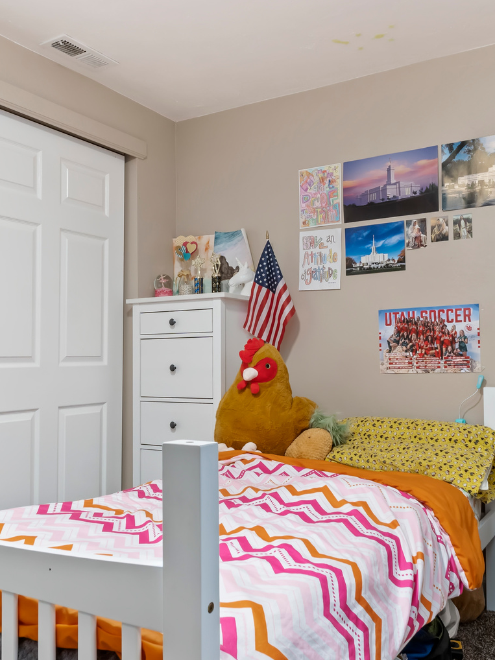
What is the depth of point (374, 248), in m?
2.96
